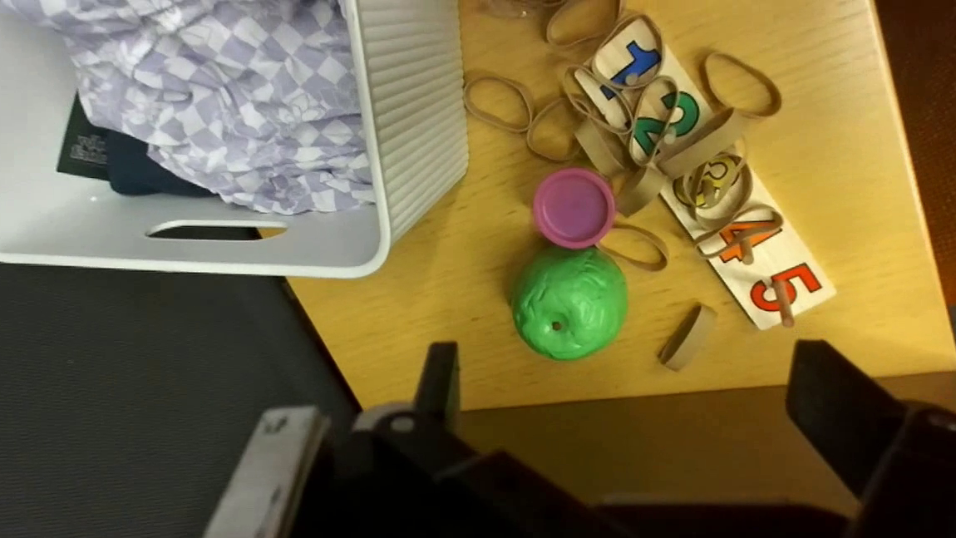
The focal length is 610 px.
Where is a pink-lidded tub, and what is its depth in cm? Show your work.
Position in the image: (574, 208)
Edge pixels: (533, 208), (614, 208)
Size in the image = 614 - 533 = 81 px
True size ≈ 5.0 cm
Distance = focal length · true size / size in the image = 610 · 5.0 / 81 = 37.7 cm
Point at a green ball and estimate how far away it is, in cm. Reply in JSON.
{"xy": [569, 303], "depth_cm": 38.8}
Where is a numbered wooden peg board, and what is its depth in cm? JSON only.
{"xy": [767, 268], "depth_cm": 40.9}
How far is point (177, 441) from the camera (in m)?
0.444
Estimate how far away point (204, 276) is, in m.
0.504
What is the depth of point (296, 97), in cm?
35.3
